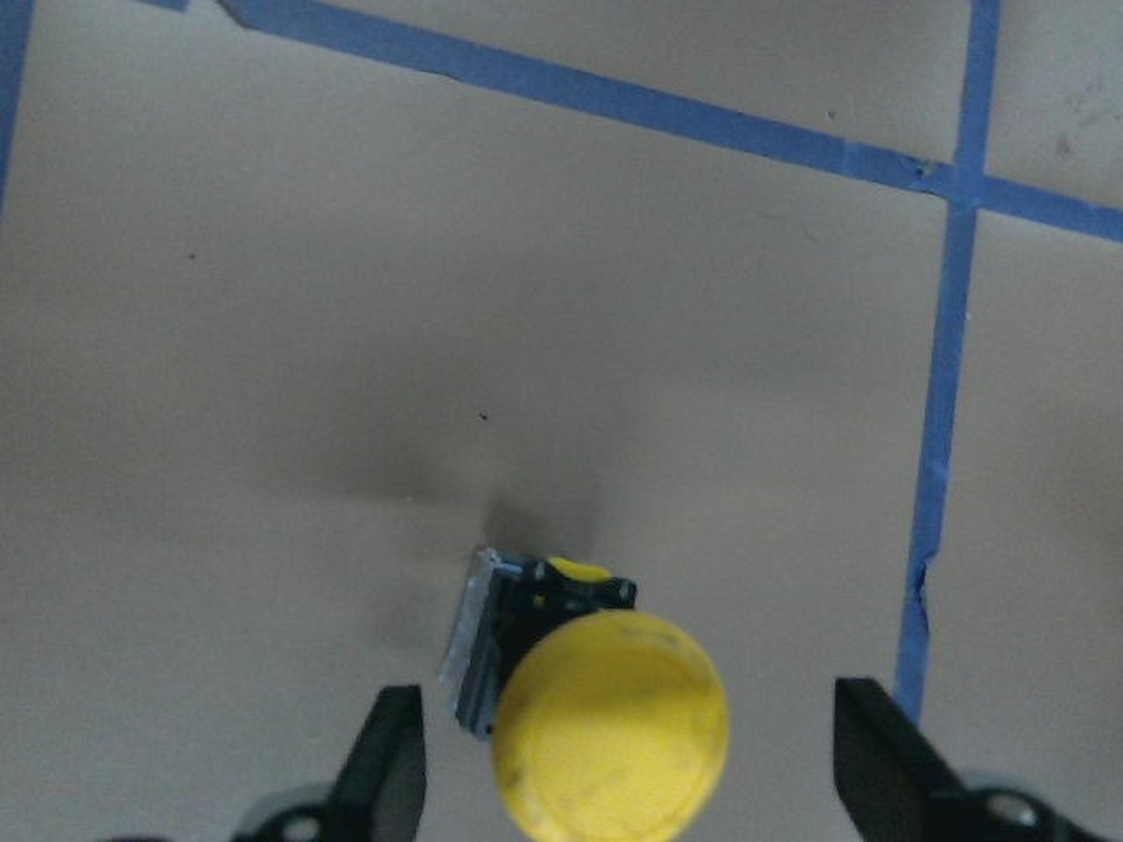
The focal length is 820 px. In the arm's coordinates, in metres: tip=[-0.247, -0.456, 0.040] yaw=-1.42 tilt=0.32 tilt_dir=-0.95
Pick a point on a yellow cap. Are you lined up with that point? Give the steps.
Yellow cap: at (609, 737)
Going straight down, the gripper lands at: (625, 714)
Offset right in the picture ~ -0.015 m
Offset up in the picture ~ 0.008 m (as if seen from straight overhead; perspective puts the point's pixel below the landing spot)
Picture right, in the arm's axes = (cos(yaw), sin(yaw)) = (cos(-1.42), sin(-1.42)) = (0.150, -0.989)
Picture up, in the arm's axes = (-sin(yaw), cos(yaw)) = (0.989, 0.150)
Move = offset right * picture right + offset up * picture up = -0.015 * (0.150, -0.989) + 0.008 * (0.989, 0.150) = (0.006, 0.016) m
Target = tip + move = (-0.247, -0.456) + (0.006, 0.016) = (-0.241, -0.440) m
Length of the move = sqrt(0.006**2 + 0.016**2) = 0.017 m
Lined up (within 0.02 m)? 0.017 < 0.02, so yes
